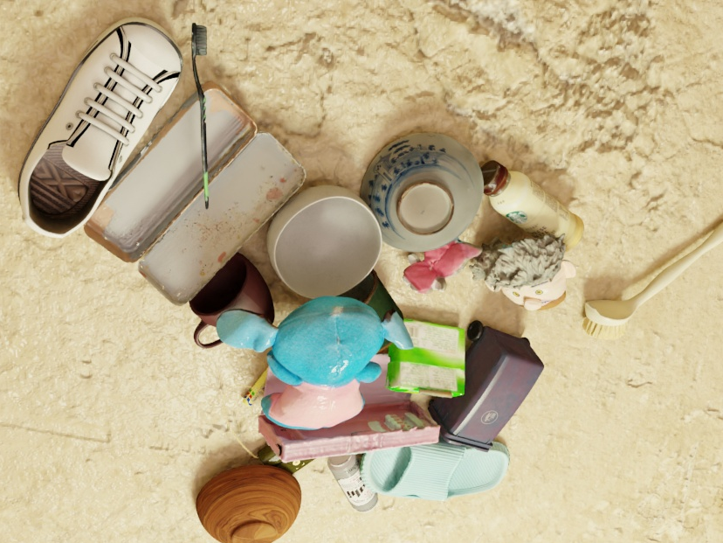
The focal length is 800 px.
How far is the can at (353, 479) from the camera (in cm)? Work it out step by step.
Edge pixels: (339, 455), (368, 510)
True size ≈ 8.9 cm
Apparent size = √((368 − 339)² + (510 − 455)²) = 62 px
Distance from the camera = focal length × true size ÷ apparent size = 800 × 8.9 ÷ 62 = 114.8 cm
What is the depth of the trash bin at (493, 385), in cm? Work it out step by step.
Edge pixels: (508, 333), (452, 443)
True size ≈ 17.2 cm
Apparent size = √((508 − 452)² + (443 − 333)²) = 123 px
Distance from the camera = focal length × true size ÷ apparent size = 800 × 17.2 ÷ 123 = 111.9 cm
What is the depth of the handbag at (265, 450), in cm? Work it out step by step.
Edge pixels: (243, 395), (302, 469)
True size ≈ 12.6 cm
Apparent size = √((302 − 243)² + (469 − 395)²) = 95 px
Distance from the camera = focal length × true size ÷ apparent size = 800 × 12.6 ÷ 95 = 106.1 cm
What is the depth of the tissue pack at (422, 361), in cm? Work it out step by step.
Edge pixels: (388, 355), (465, 355)
True size ≈ 10.3 cm
Apparent size = 465 − 388 = 77 px
Distance from the camera = focal length × true size ÷ apparent size = 800 × 10.3 ÷ 77 = 107.0 cm
